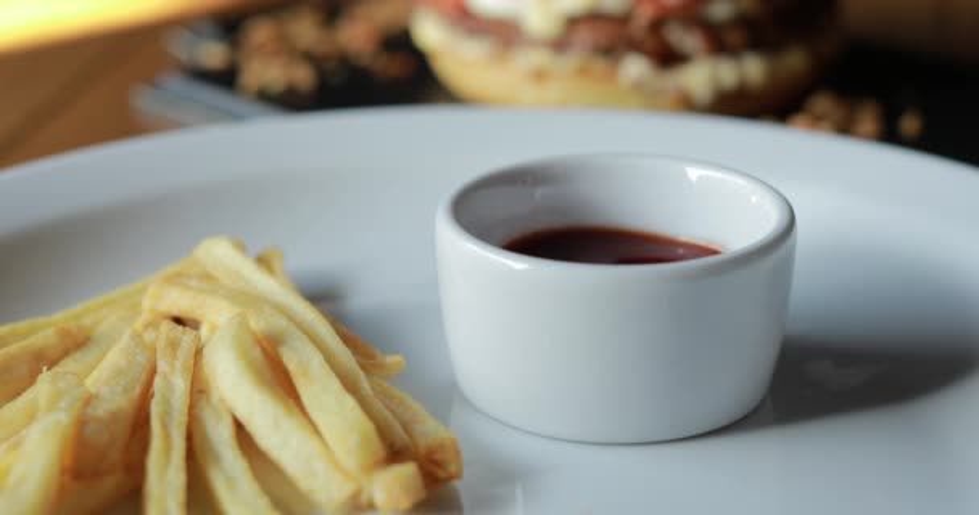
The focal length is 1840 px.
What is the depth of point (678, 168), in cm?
36.9
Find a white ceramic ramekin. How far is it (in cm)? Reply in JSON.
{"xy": [614, 309], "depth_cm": 32.4}
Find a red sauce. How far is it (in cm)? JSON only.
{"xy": [606, 247], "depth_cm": 36.4}
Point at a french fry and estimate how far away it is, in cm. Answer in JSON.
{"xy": [300, 370], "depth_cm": 31.7}
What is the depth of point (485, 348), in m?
0.341
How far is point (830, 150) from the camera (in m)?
0.431
